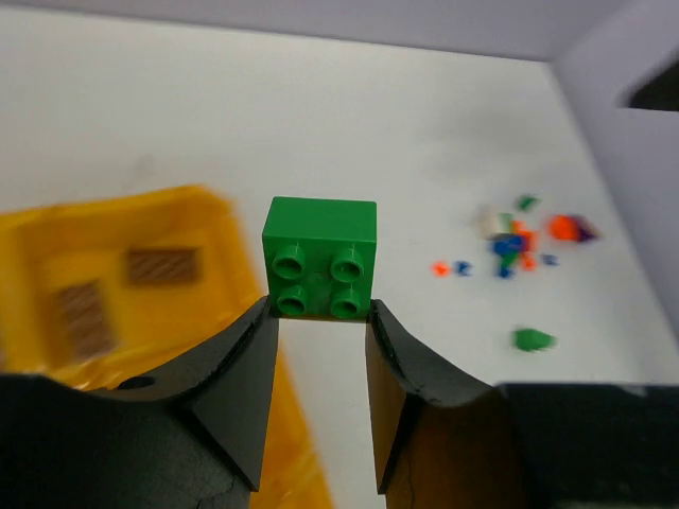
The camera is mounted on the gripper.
The green brick at pixel (320, 255) is at a depth of 120 millimeters.
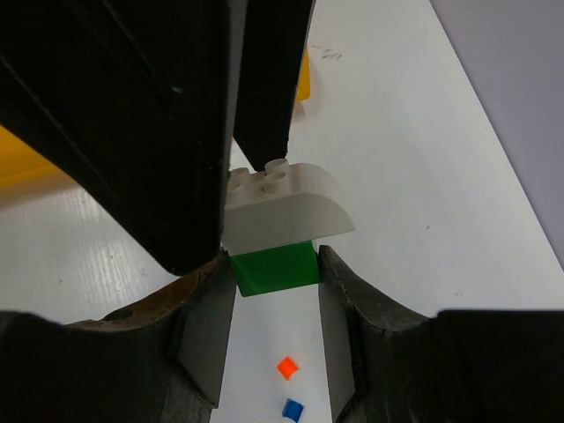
Point (464, 38) is at a depth of 447 millimeters.
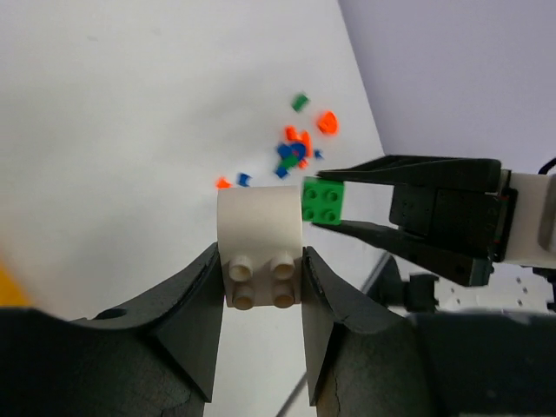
Point (421, 87) is at a depth of 796 millimeters.
